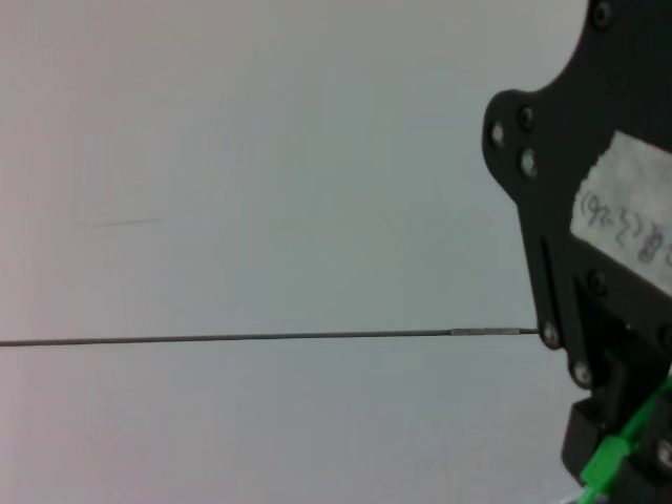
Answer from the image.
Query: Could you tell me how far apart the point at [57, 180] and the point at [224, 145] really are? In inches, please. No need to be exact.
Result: ~5 in.
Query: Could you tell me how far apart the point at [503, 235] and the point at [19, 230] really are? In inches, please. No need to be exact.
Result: ~13 in.
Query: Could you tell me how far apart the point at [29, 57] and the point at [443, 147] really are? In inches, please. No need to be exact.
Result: ~12 in.
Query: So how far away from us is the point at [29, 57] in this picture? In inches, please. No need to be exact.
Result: ~18 in.
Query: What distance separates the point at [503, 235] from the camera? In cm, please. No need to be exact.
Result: ~41 cm.
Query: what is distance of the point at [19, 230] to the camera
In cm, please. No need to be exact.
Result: ~45 cm.
